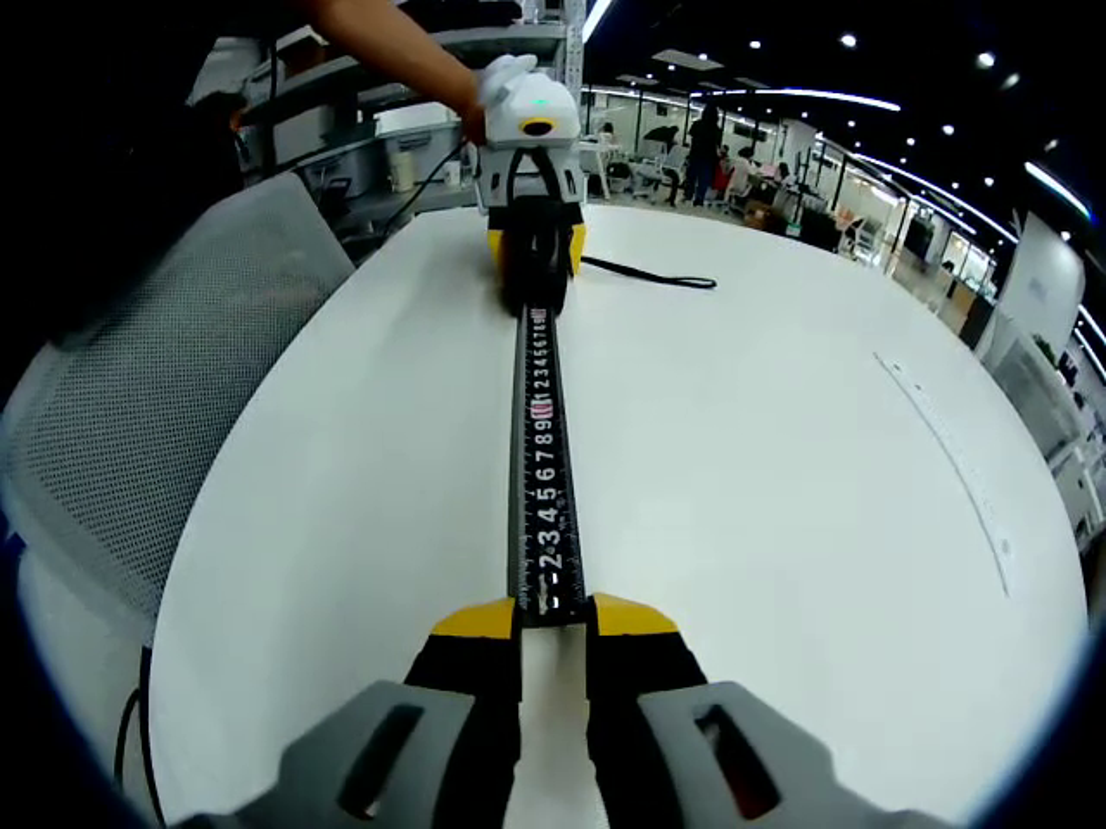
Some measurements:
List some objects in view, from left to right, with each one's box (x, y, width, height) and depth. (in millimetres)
1. metal shelf: [342, 181, 135, 44], 912 mm
2. white office chair: [631, 145, 55, 57], 3631 mm

